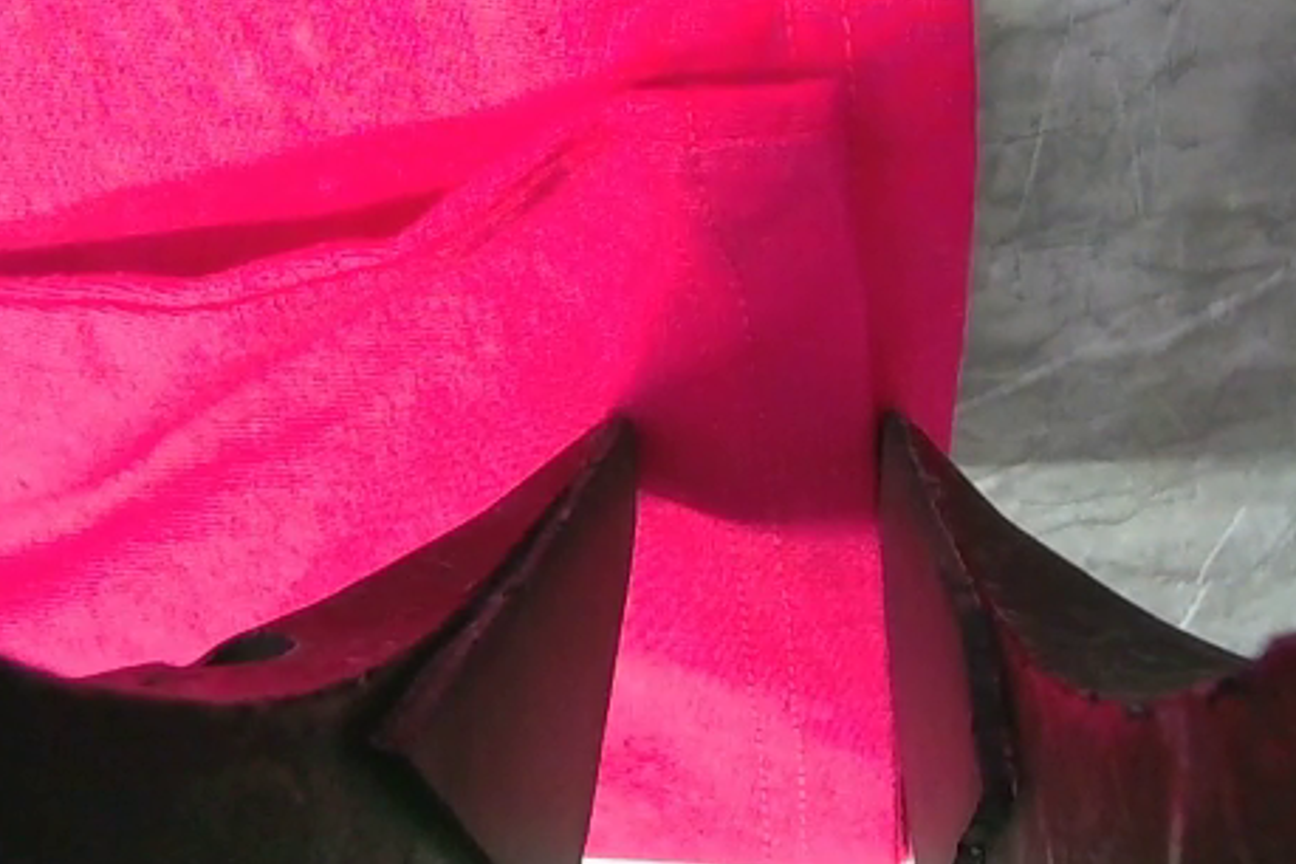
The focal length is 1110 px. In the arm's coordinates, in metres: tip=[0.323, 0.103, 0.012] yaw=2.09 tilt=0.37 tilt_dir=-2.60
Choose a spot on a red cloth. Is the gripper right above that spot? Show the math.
Red cloth: pixel (422, 55)
Going straight down, the gripper lands at: (753, 448)
Offset right in the picture ≈ -0.036 m
Offset up in the picture ≈ 0.054 m
Picture right, in the arm's axes = (cos(yaw), sin(yaw)) = (cos(2.09), sin(2.09)) = (-0.496, 0.868)
Picture up, in the arm's axes = (-sin(yaw), cos(yaw)) = (-0.868, -0.496)
Move = offset right × picture right + offset up × picture up = -0.036 × (-0.496, 0.868) + 0.054 × (-0.868, -0.496) = (-0.029, -0.058) m
Goal = tip + move = (0.323, 0.103) + (-0.029, -0.058) = (0.294, 0.045) m
Length of the move = √((-0.029)² + (-0.058)²) = 0.065 m
Lined up (within 0.02 m)? 0.065 ≥ 0.02, so no
